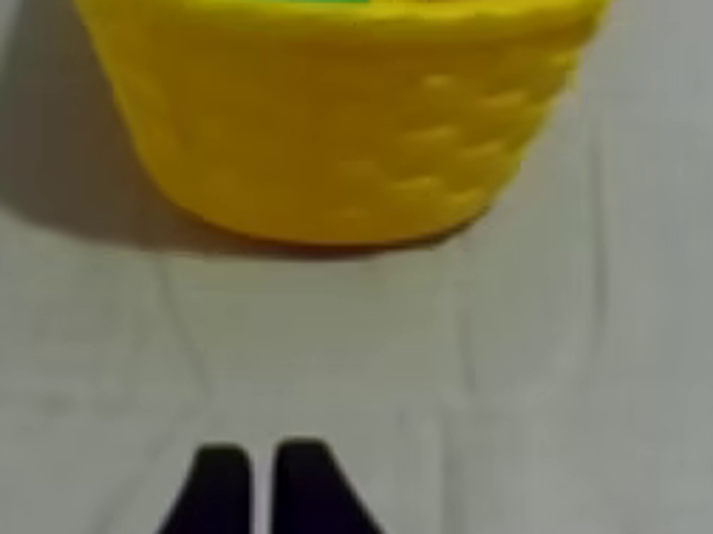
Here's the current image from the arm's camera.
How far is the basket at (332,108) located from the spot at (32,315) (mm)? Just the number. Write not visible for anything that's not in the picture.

128

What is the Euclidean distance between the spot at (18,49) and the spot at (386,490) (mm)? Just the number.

283

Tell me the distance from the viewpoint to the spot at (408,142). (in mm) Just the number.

359

